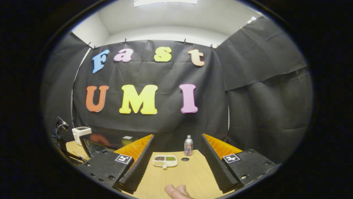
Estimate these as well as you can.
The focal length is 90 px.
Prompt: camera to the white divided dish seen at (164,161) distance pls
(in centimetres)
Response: About 47.7 centimetres.

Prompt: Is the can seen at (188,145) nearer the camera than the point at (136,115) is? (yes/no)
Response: yes

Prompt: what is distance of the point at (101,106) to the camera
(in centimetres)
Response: 67.5 centimetres.

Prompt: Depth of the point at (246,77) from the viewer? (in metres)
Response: Looks like 0.635 metres.

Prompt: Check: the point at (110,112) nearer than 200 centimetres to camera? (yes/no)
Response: yes

